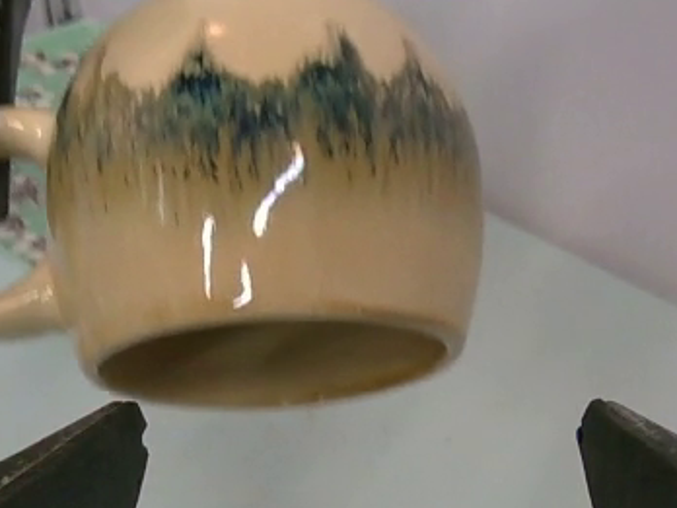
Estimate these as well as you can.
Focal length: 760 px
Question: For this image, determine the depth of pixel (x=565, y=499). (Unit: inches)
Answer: 17.2 inches

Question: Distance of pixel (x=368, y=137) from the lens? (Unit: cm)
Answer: 14.7 centimeters

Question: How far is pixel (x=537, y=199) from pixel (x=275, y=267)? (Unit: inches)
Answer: 20.8 inches

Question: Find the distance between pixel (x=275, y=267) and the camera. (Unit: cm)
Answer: 14.1 centimeters

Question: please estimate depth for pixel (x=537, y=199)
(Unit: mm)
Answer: 636 millimeters

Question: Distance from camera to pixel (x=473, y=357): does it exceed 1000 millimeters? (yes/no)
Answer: no

